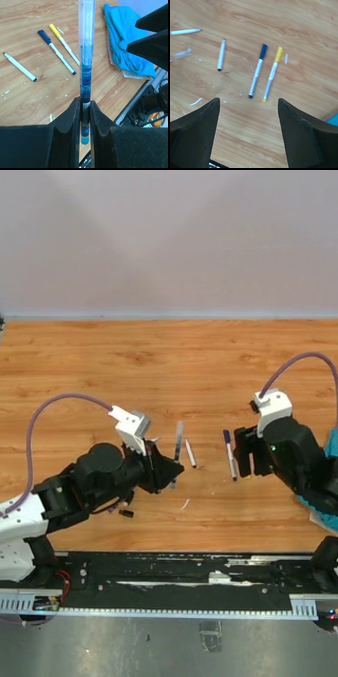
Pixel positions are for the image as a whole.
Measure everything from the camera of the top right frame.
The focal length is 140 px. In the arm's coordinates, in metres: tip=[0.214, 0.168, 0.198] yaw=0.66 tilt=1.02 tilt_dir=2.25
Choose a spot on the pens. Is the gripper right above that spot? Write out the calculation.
Pens: at (257, 75)
Spot straight below the gripper: (249, 102)
Offset right in the picture ≈ 0.022 m
Offset up in the picture ≈ 0.067 m
Picture right, in the arm's axes = (cos(yaw), sin(yaw)) = (cos(0.66), sin(0.66)) = (0.790, 0.613)
Picture up, in the arm's axes = (-sin(yaw), cos(yaw)) = (-0.613, 0.790)
Move = offset right × picture right + offset up × picture up = 0.022 × (0.790, 0.613) + 0.067 × (-0.613, 0.790) = (-0.024, 0.066) m
New position = tip + move = (0.214, 0.168) + (-0.024, 0.066) = (0.190, 0.234) m
Length of the move = √((-0.024)² + 0.066²) = 0.070 m
Lined up (within 0.02 m)? 0.070 ≥ 0.02, so no
